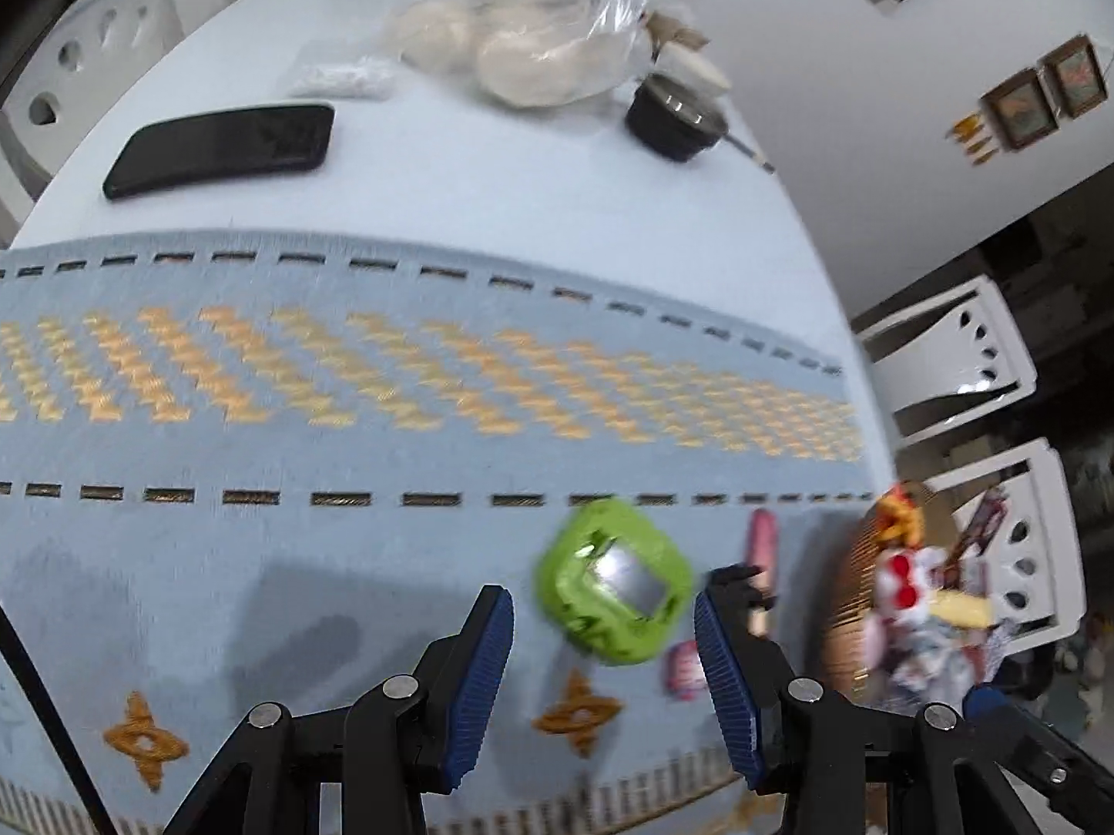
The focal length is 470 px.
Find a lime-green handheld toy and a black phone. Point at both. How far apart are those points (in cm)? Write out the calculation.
Lime-green handheld toy: at (615, 580), depth ≈ 20.3 cm
Black phone: at (268, 138), depth ≈ 18.0 cm
Gap across the image ≈ 33.0 cm
Depth gap = 20.3 - 18.0 = 2.3 cm
Total distance = sqrt(gap across the image^2 + depth gap^2) = sqrt(33.0^2 + 2.3^2) = 33.1 cm
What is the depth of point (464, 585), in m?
0.189
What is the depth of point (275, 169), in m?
0.186
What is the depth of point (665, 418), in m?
0.274
